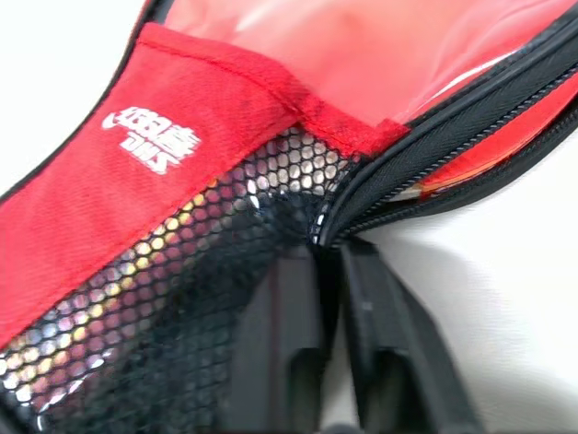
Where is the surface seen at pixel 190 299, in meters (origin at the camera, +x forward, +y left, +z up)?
(0.087, 0.024, -0.020)

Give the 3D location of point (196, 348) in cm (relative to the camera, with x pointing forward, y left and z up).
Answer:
(8.4, 2.2, -3.1)

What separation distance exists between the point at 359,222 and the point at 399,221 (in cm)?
1.2

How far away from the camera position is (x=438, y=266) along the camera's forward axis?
0.099m

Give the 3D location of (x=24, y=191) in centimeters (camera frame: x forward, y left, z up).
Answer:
(9.6, 7.1, 0.7)

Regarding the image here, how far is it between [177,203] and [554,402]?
0.323 ft

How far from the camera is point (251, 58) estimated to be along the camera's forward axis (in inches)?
3.86

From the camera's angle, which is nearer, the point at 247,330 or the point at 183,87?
the point at 247,330

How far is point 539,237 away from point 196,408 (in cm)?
9.6

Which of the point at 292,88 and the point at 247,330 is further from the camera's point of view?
the point at 292,88

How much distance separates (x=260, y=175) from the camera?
0.298 ft

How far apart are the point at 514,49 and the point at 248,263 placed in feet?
0.271

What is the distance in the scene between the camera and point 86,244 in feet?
0.279

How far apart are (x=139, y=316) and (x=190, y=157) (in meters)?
0.040

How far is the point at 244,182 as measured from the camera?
0.090 meters

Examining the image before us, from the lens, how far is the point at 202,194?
0.089m

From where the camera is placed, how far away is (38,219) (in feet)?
0.294

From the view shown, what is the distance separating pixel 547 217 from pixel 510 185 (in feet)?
0.053

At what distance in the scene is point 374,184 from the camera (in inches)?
3.38

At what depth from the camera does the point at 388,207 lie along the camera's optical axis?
0.089 metres

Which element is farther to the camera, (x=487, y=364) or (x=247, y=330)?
(x=487, y=364)
